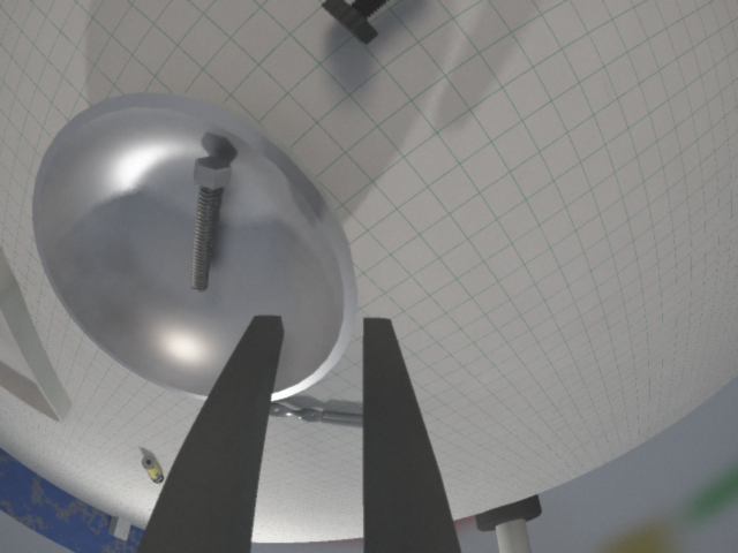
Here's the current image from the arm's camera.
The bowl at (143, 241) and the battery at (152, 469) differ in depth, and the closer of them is the bowl.
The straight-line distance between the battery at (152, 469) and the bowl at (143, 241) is 25 cm.
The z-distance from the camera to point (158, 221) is 9 cm.
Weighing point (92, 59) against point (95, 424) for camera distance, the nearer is point (92, 59).
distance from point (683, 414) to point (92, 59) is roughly 51 cm
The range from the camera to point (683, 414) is 23 cm.
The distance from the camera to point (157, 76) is 7 cm.
